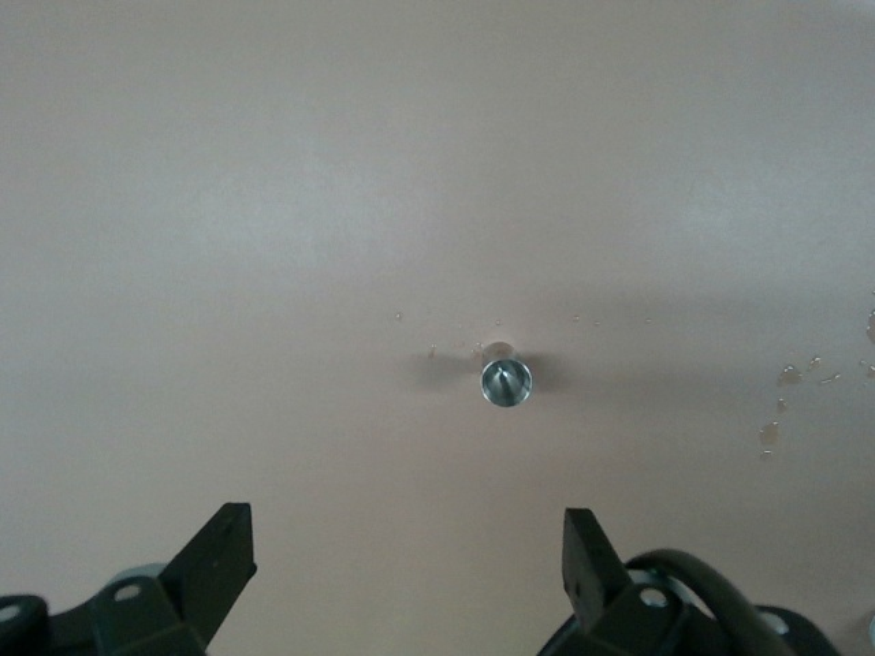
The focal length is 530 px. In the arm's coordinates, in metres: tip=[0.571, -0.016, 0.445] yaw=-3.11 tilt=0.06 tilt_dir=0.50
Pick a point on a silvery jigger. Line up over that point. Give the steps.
Silvery jigger: pixel (503, 380)
Where the gripper would land: (453, 342)
Error right in the picture ≈ 0.050 m
Error up in the picture ≈ -0.023 m
Picture right, in the arm's axes = (cos(yaw), sin(yaw)) = (cos(-3.11), sin(-3.11)) = (-1.000, -0.032)
Picture up, in the arm's axes = (-sin(yaw), cos(yaw)) = (0.032, -1.000)
Move = error right × picture right + error up × picture up = 0.050 × (-1.000, -0.032) + (-0.023) × (0.032, -1.000) = (-0.051, 0.021) m
Goal = tip + move = (0.571, -0.016) + (-0.051, 0.021) = (0.520, 0.005) m
Distance to move = √((-0.051)² + 0.021²) = 0.055 m
Lined up to begin with (within 0.02 m)? 0.055 ≥ 0.02, so no
